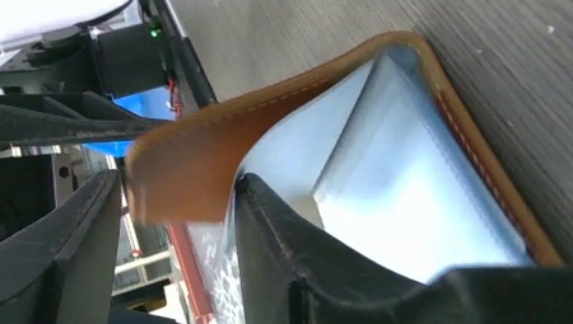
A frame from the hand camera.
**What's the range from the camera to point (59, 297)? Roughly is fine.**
That's 3 inches.

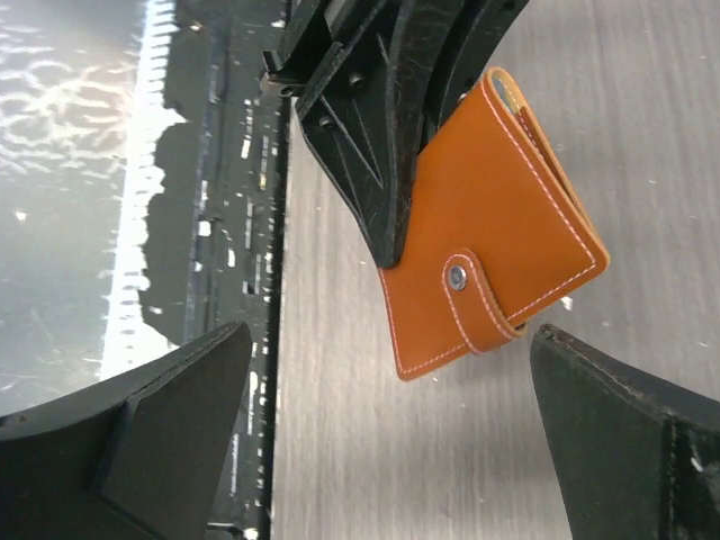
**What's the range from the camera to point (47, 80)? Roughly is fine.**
That's 18 inches.

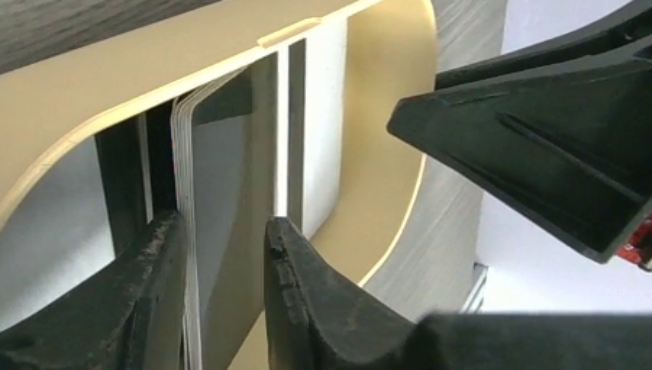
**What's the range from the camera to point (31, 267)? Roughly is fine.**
That's 5 inches.

